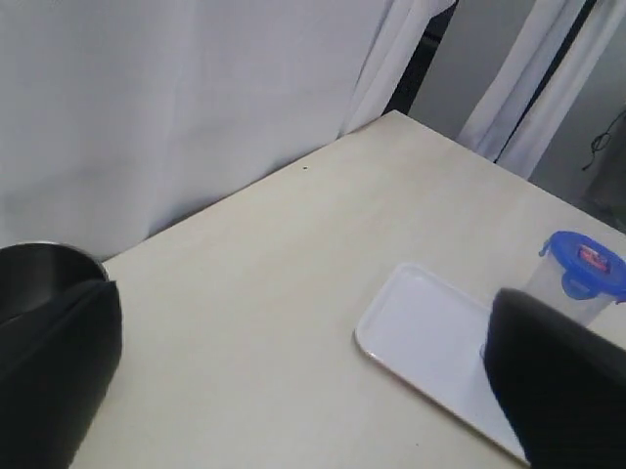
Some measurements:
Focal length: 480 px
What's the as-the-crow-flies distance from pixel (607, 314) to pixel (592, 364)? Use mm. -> Around 778 millimeters, point to point.
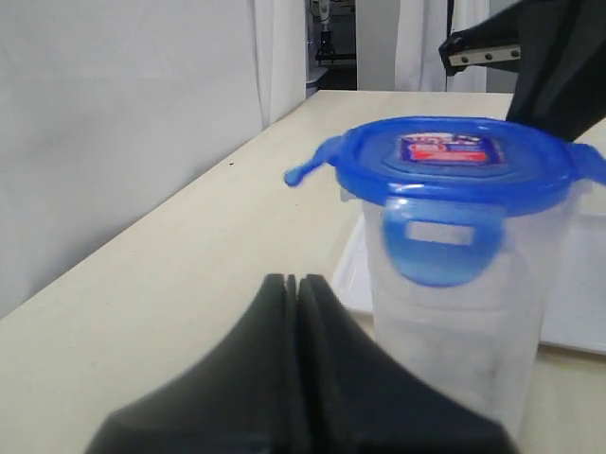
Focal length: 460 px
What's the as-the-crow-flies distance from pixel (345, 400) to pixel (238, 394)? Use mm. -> Around 15 millimeters, point to point.
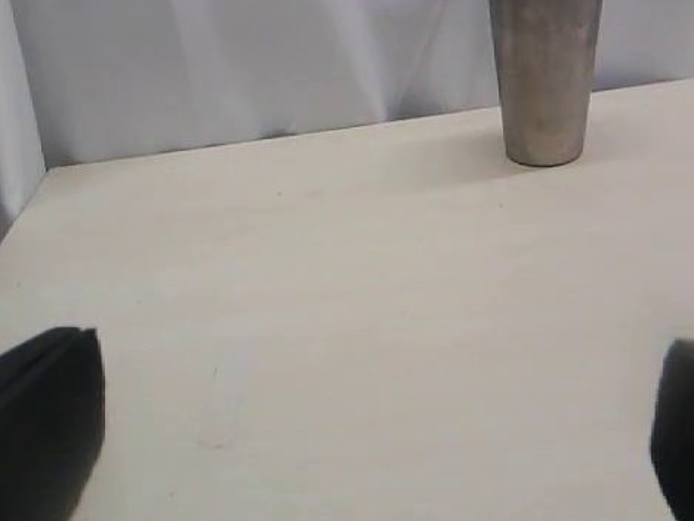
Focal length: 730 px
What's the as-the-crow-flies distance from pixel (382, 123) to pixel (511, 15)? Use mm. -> Around 202 millimeters, point to point.
